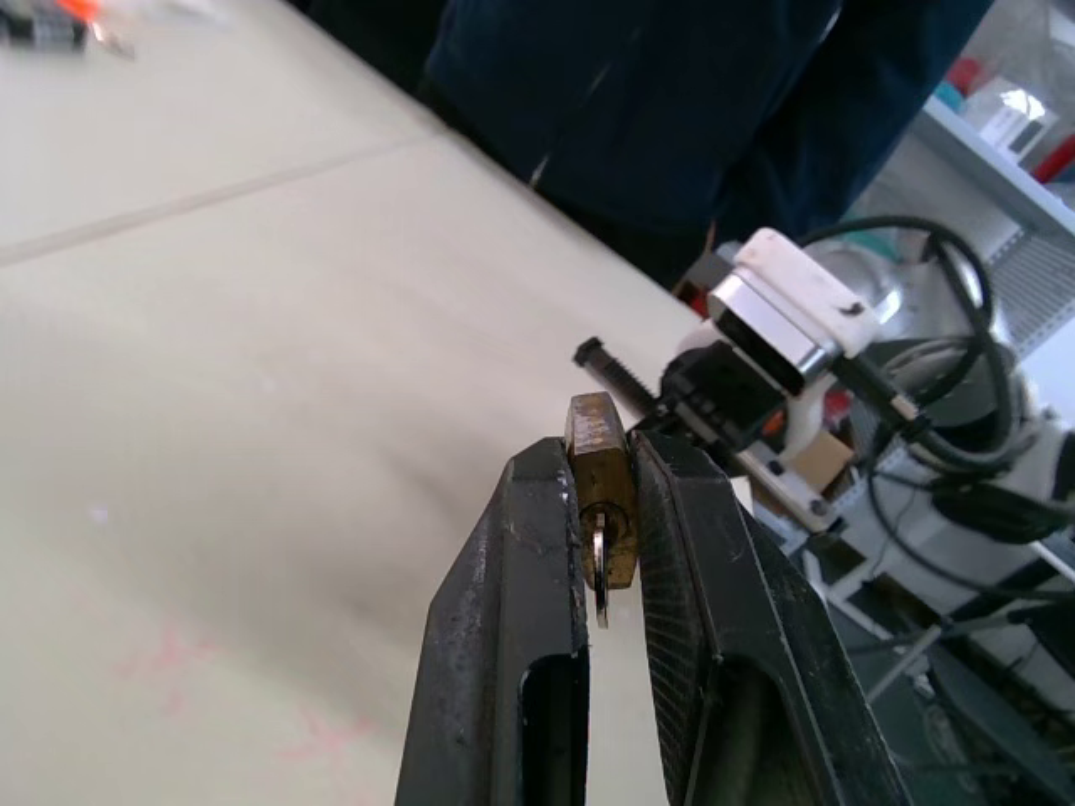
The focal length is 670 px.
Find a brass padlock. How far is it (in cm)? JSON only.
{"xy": [602, 476], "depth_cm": 9.5}
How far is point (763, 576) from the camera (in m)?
0.067
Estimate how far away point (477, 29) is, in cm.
65.2
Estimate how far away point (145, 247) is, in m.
0.289
